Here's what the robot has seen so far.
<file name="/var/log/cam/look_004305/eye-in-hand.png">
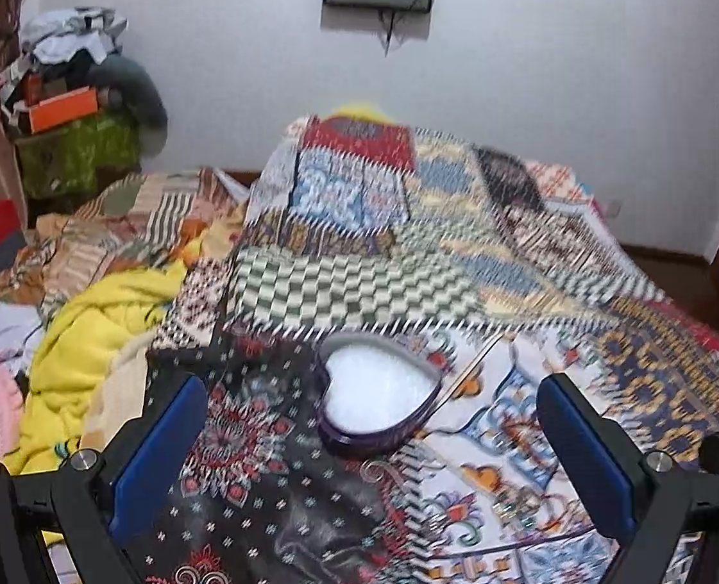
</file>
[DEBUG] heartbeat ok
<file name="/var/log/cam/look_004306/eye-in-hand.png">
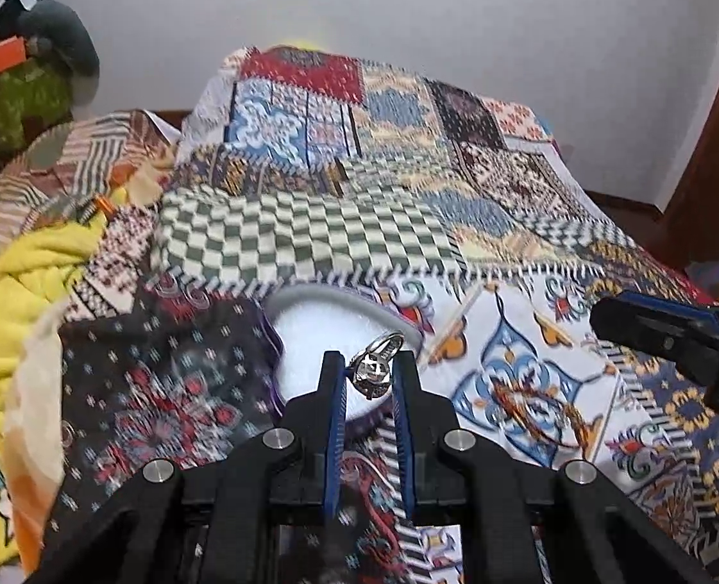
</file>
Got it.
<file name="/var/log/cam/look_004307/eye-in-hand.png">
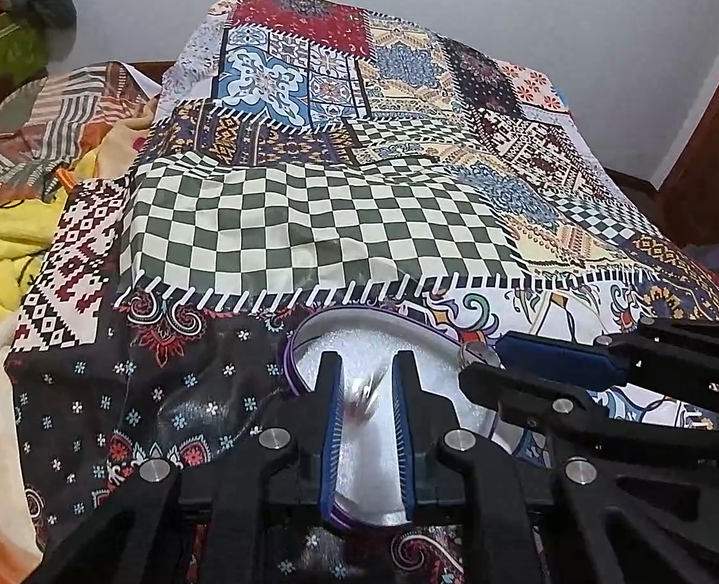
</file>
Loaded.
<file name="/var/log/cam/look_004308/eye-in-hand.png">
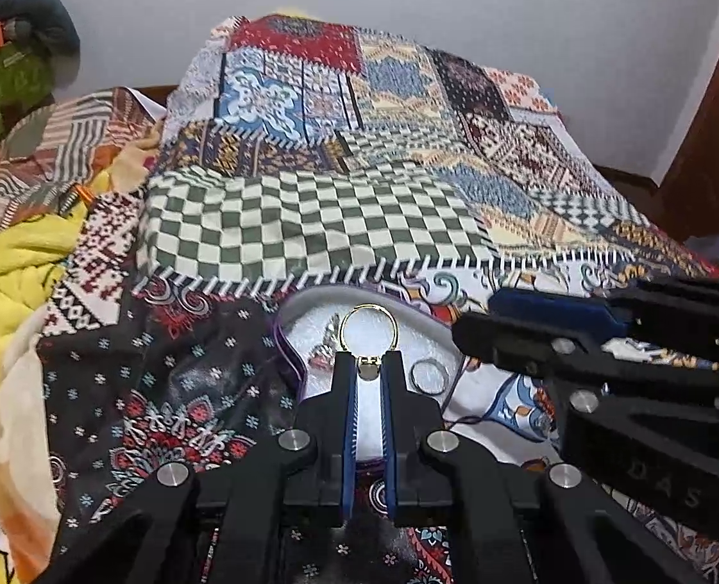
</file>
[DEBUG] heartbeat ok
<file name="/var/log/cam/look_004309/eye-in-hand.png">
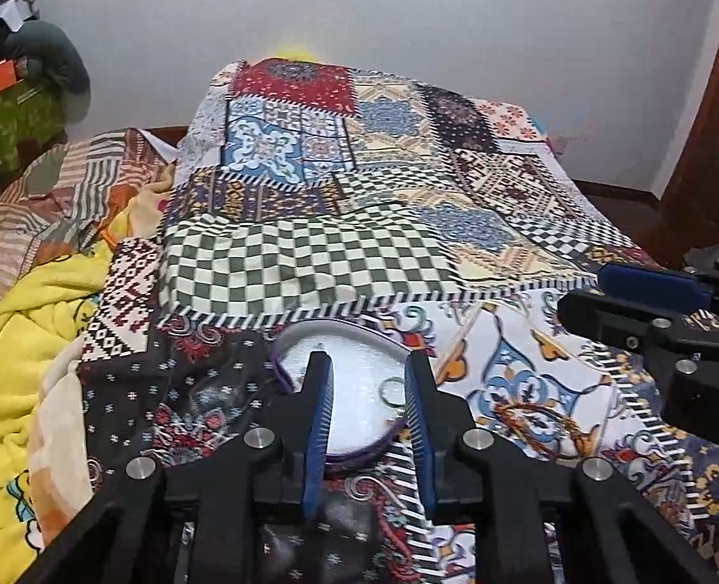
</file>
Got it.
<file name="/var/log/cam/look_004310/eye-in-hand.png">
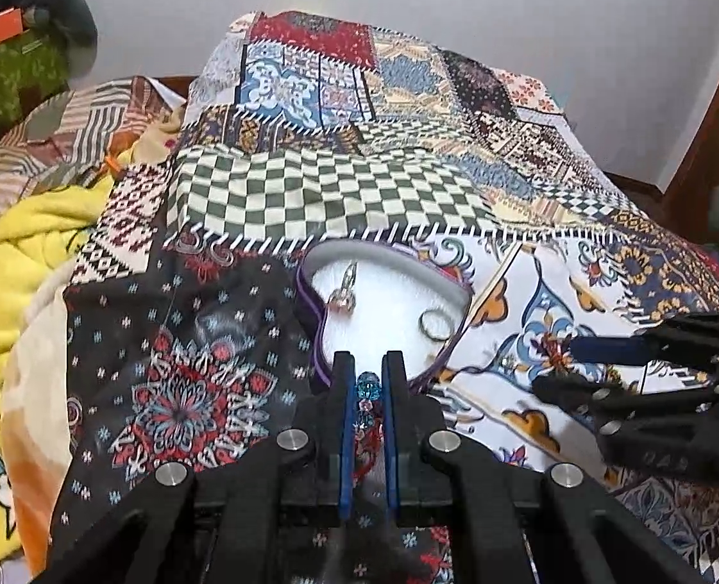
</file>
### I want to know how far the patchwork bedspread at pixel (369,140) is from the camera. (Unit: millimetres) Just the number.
479

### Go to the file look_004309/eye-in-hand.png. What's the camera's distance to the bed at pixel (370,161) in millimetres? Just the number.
614

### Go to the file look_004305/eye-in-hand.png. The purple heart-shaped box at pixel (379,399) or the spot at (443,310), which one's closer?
purple heart-shaped box at pixel (379,399)

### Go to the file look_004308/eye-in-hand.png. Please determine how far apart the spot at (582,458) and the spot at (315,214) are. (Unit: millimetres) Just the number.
237

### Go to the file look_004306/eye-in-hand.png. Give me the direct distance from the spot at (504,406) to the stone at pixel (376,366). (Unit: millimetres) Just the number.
161

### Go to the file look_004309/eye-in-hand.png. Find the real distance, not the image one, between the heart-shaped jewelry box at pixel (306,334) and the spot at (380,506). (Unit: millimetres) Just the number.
122

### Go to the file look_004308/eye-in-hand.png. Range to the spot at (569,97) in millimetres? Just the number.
1466

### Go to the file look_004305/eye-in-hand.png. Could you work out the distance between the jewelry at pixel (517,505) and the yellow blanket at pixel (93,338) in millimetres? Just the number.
459

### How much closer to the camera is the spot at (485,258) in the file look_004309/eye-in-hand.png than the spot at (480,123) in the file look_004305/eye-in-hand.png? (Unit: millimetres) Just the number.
1084

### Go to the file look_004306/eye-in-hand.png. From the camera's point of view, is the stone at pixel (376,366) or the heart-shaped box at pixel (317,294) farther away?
heart-shaped box

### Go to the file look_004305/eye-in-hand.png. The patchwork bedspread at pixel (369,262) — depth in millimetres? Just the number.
446

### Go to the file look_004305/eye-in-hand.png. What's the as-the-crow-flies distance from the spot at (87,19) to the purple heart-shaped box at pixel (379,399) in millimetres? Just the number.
1656

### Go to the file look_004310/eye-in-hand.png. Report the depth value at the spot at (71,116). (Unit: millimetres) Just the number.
695

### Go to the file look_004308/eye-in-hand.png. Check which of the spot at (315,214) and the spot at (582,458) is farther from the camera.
spot at (315,214)

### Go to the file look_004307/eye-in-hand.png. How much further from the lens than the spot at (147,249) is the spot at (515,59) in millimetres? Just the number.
1112

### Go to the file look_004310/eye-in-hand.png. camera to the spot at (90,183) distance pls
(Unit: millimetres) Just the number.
589

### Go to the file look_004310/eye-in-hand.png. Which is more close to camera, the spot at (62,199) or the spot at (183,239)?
spot at (183,239)

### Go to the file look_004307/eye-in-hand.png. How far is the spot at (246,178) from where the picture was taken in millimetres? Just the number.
250

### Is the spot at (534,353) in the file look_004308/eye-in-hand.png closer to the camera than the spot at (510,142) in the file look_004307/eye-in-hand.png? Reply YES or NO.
YES.

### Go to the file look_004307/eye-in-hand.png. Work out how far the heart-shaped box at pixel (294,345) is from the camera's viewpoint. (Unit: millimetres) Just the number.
163

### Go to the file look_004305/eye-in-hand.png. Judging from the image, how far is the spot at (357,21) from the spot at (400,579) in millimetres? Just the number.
1577

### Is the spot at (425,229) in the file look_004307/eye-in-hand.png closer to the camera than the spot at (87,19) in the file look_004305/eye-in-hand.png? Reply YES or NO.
YES.

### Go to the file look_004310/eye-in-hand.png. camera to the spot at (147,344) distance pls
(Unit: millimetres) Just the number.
204

